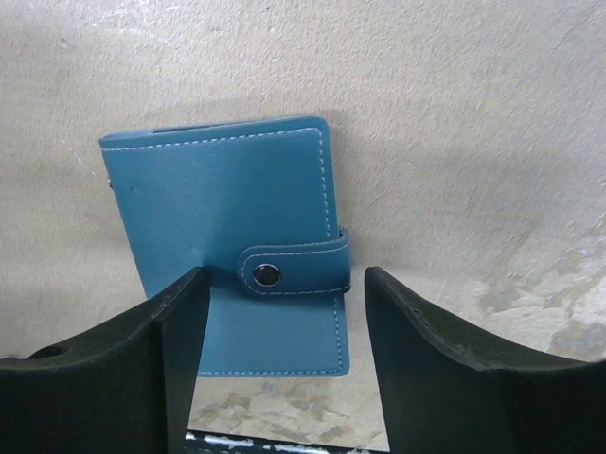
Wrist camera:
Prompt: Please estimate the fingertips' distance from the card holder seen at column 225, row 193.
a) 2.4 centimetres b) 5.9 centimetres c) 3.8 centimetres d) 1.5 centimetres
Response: c)

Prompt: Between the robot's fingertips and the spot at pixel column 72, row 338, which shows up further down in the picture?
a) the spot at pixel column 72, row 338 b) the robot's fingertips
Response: a)

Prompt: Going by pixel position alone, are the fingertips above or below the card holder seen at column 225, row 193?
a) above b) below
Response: b)

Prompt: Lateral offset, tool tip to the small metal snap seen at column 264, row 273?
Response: Left 0.8 centimetres.

